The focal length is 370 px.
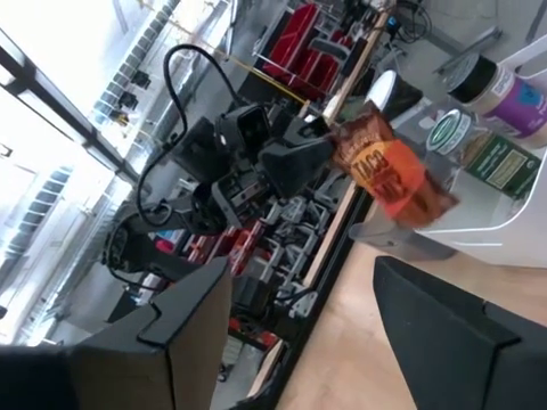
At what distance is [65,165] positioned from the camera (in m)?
3.74

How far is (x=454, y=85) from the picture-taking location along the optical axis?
0.37 metres

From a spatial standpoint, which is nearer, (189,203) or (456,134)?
(456,134)

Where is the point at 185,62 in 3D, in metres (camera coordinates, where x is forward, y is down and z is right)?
(4.618, -1.800, -1.115)

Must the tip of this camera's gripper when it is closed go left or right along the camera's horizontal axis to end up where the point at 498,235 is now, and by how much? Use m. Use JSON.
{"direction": "right", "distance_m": 0.164}

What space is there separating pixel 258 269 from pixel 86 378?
2373 mm

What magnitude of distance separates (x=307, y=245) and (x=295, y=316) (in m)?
1.67

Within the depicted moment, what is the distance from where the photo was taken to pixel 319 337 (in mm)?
650

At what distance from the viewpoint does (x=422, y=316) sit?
8.0 cm

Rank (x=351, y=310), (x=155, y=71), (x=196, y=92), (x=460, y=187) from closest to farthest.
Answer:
(x=460, y=187) < (x=351, y=310) < (x=155, y=71) < (x=196, y=92)

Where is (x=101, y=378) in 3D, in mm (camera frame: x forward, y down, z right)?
(39, 19, -19)

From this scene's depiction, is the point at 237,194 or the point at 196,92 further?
the point at 196,92

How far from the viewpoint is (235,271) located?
235.7 centimetres

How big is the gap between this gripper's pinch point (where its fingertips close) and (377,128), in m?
0.24

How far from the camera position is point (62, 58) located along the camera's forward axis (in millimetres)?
3195

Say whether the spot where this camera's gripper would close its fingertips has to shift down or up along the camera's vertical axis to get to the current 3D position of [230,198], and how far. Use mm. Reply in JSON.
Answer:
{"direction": "up", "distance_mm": 26}

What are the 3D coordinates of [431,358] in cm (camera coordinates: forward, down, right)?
(7.7, 3.2, 3.3)

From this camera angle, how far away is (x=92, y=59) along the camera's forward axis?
3565 millimetres

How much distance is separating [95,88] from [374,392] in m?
4.06

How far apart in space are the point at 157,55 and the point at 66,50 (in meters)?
1.22

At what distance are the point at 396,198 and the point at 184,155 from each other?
0.26 m

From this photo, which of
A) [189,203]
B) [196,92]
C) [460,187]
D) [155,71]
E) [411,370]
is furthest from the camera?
[196,92]

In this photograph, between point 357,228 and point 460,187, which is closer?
point 460,187

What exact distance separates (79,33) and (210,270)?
392.8 cm

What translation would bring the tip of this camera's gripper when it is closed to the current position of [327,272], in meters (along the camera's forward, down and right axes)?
(0.614, 0.114, 0.097)

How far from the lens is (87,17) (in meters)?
3.27

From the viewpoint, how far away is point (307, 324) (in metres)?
0.69
